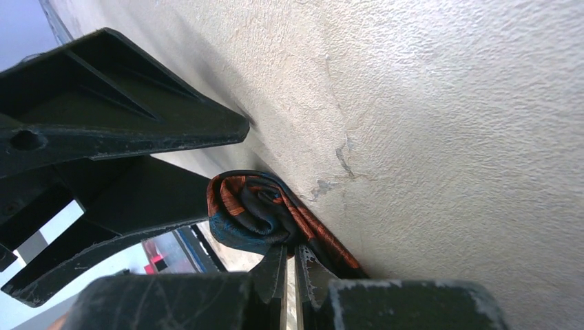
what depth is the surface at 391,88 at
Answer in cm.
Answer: Approx. 8.0 centimetres
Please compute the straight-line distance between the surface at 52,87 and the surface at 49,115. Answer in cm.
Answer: Approx. 1.4 centimetres
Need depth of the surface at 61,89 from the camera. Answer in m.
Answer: Approx. 0.129 metres
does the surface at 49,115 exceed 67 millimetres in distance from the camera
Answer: Yes
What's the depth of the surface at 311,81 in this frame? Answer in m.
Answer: Approx. 0.103 metres
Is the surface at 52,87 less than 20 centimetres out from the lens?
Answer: Yes
